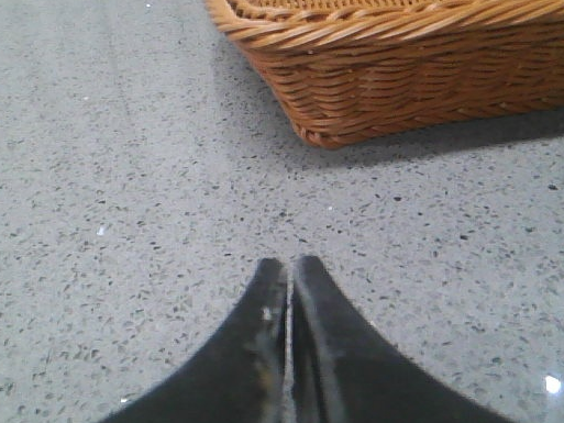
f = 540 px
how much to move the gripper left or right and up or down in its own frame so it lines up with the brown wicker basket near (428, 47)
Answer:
Right: 2.1 in, up: 1.7 in
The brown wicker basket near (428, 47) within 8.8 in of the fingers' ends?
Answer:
Yes
